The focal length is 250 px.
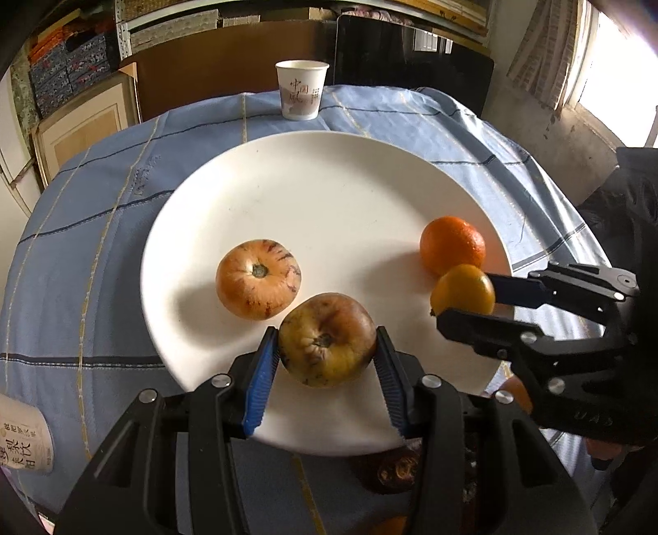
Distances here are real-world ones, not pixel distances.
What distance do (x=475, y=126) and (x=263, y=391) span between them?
53.7 cm

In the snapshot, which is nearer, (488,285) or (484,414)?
(484,414)

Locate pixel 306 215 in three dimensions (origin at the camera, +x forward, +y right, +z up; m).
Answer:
(0.198, -0.015, 0.045)

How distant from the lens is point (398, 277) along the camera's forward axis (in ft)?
0.56

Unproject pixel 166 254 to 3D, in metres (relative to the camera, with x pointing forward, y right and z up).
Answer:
(0.141, -0.103, 0.011)

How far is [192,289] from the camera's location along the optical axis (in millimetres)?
147

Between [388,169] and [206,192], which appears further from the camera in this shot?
[388,169]

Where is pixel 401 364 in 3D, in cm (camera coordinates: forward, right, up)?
(8.9, 2.9, -3.5)

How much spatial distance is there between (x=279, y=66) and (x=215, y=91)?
85.6 cm

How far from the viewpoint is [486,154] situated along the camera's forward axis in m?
0.30

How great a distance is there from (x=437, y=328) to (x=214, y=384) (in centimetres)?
10.6

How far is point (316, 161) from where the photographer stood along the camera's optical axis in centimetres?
22.6

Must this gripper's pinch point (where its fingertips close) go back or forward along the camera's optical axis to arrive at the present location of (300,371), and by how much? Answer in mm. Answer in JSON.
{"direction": "back", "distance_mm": 29}

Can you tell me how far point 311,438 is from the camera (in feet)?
0.30

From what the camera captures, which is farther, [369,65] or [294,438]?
[369,65]

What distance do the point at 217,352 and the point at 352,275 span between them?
99 mm

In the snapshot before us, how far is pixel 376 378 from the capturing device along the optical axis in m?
0.13

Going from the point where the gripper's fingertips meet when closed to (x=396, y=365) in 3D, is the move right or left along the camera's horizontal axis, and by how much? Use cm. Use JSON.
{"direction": "right", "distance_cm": 2.7}

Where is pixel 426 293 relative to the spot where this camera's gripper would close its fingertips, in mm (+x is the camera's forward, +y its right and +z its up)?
(35, 71, 19)

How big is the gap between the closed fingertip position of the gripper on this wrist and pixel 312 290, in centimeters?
3.9

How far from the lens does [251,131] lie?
28.8 centimetres

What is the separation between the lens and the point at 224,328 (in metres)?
0.14

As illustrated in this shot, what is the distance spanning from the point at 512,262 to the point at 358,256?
0.17m

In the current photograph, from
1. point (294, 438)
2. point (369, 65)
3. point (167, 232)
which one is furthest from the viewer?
point (369, 65)

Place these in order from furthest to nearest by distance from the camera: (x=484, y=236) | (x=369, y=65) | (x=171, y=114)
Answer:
(x=369, y=65) → (x=171, y=114) → (x=484, y=236)

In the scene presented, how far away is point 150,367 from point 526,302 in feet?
0.78

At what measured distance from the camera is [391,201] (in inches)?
8.51
